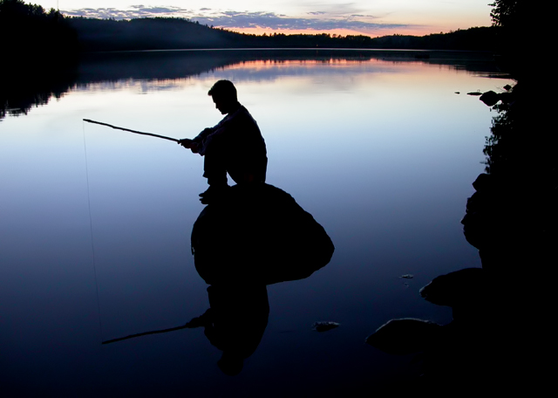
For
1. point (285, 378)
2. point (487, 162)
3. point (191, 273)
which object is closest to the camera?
point (285, 378)

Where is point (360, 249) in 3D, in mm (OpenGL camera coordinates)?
(1081, -665, -6598)

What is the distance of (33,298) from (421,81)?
35403 millimetres

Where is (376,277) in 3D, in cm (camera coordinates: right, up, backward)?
(112, -91, -574)

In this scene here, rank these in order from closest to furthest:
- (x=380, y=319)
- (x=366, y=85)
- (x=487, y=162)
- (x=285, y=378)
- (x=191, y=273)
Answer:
(x=285, y=378) → (x=380, y=319) → (x=191, y=273) → (x=487, y=162) → (x=366, y=85)

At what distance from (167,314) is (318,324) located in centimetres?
151

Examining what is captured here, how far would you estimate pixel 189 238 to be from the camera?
695 cm

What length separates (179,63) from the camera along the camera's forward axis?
72.4 m

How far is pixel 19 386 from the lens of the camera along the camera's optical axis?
3910 mm

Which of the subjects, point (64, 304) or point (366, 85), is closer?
point (64, 304)

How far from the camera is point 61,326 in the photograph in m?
4.75

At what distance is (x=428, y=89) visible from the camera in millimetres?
30422

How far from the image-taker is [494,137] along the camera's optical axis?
15016mm

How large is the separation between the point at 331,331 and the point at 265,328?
24.6 inches

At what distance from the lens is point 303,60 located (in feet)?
261

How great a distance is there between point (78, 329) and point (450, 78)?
38396 mm

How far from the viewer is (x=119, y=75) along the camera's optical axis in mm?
45594

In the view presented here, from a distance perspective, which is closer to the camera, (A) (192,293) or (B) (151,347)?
(B) (151,347)

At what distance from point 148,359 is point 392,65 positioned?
6851cm

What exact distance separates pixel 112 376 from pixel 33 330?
1.18 meters

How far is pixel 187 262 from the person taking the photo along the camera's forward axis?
20.3 feet

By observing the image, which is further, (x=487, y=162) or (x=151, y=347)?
(x=487, y=162)

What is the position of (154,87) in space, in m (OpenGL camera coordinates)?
(-8.07, 7.22, -32.31)
